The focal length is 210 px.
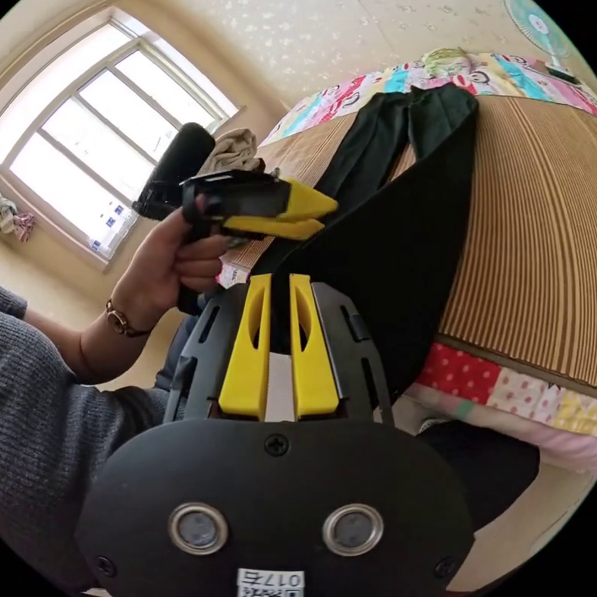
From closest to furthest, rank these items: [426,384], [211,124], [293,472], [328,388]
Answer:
[293,472], [328,388], [426,384], [211,124]

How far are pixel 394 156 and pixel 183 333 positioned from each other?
0.63 metres

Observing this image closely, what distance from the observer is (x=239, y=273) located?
467 millimetres

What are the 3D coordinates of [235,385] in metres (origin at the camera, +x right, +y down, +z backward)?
(-0.020, 0.029, -0.065)

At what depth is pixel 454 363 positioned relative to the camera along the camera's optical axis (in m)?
0.18

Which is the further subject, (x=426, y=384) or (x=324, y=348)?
(x=426, y=384)

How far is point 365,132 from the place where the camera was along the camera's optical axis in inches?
18.14

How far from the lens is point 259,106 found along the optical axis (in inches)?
50.88

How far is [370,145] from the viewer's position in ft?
1.40

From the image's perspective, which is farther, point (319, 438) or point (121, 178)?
point (121, 178)

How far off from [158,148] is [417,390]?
189.8 cm

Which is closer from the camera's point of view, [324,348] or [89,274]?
[324,348]

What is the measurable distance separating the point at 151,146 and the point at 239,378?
183.4cm

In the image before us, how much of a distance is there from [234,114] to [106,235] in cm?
133.0

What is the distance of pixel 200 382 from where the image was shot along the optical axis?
6.3 centimetres

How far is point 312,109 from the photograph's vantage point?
891 millimetres

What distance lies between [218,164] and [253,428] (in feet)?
1.81

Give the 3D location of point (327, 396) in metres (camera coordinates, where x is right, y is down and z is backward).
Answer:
(0.010, 0.032, -0.065)

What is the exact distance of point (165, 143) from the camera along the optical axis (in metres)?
1.14

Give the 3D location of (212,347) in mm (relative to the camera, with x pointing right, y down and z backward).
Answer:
(-32, 19, -75)

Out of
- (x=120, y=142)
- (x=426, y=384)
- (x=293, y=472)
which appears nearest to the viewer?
(x=293, y=472)

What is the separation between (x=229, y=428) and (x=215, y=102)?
82.15 inches

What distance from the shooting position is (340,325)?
8.9cm
